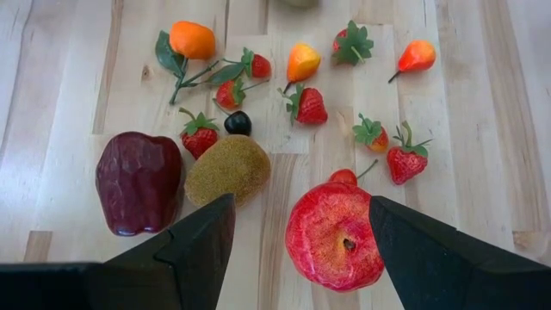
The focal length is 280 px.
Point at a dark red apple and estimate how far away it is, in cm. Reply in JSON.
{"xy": [330, 239], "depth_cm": 18.4}
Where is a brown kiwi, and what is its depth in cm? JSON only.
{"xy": [230, 169], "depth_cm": 21.2}
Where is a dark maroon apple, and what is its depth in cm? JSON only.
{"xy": [139, 170], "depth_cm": 20.8}
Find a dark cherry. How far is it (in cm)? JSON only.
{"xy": [238, 125], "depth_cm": 25.4}
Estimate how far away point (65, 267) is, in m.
0.036
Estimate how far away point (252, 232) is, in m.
0.251
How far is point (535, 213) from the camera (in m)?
0.243
